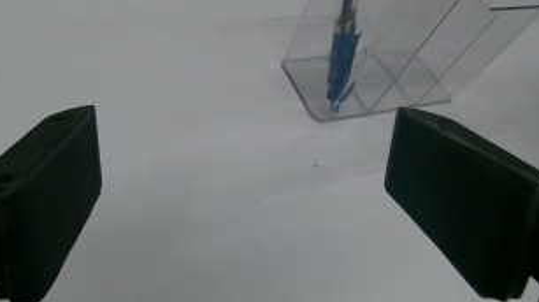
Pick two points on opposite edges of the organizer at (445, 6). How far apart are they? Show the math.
Real span ≈ 13.5 cm
Edge pixels: (299, 21), (531, 21)
Span in the image = 531 - 299 = 232 px
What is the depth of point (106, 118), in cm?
21.9
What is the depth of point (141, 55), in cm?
25.7
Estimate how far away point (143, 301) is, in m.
0.163
